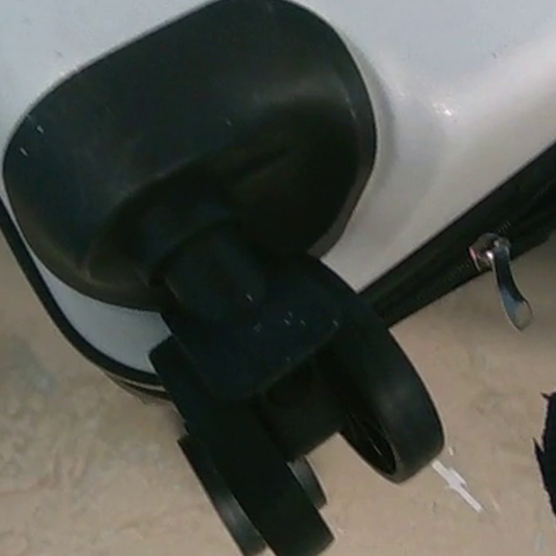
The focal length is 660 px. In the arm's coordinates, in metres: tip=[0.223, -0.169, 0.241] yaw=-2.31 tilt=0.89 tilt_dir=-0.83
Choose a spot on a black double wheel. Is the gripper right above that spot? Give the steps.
Black double wheel: pixel (293, 435)
Spot straight below the gripper: (228, 434)
Gap right in the image ≈ 0.014 m
Gap up in the image ≈ 0.001 m
Image right, in the arm's axes = (cos(yaw), sin(yaw)) = (cos(-2.31), sin(-2.31)) = (-0.674, -0.739)
Image up, in the arm's axes = (-sin(yaw), cos(yaw)) = (0.739, -0.674)
Move = gap right × image right + gap up × image up = 0.014 × (-0.674, -0.739) + 0.001 × (0.739, -0.674) = (-0.009, -0.011) m
Target = tip + move = (0.223, -0.169) + (-0.009, -0.011) = (0.214, -0.180) m
Length of the move = √((-0.009)² + (-0.011)²) = 0.014 m
Lined up (within 0.02 m)? 0.014 < 0.02, so yes
